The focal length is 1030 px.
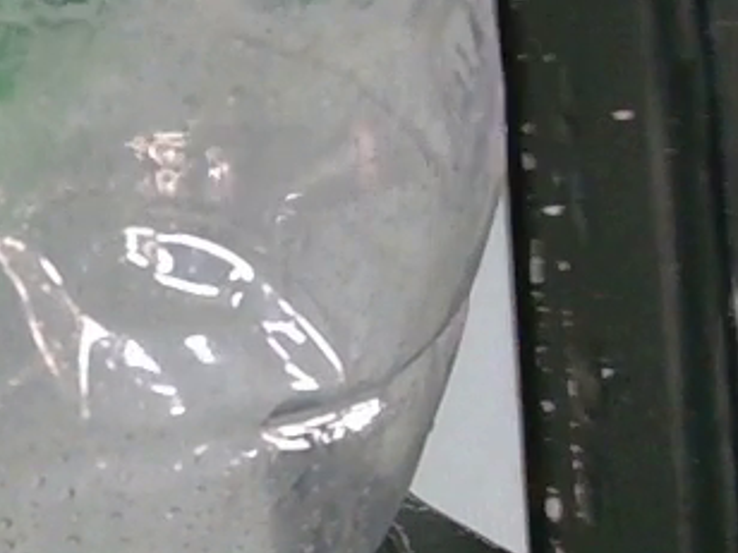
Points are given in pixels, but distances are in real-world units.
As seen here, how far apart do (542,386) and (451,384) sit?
0.093 ft

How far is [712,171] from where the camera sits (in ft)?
1.188

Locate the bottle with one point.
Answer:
(116, 338)

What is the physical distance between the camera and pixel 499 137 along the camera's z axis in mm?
359

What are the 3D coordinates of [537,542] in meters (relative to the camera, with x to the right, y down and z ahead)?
(0.051, 0.085, 0.344)

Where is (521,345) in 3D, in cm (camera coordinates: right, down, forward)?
(4.7, 2.3, 35.2)

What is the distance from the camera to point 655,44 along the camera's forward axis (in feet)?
1.200

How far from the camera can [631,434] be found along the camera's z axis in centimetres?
34.9

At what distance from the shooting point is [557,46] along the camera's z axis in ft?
1.192

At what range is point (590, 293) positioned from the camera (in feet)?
1.161

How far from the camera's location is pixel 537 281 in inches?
13.92

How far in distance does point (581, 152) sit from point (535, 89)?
0.083 ft

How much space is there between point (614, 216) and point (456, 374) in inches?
2.82

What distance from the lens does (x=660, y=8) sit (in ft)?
1.205
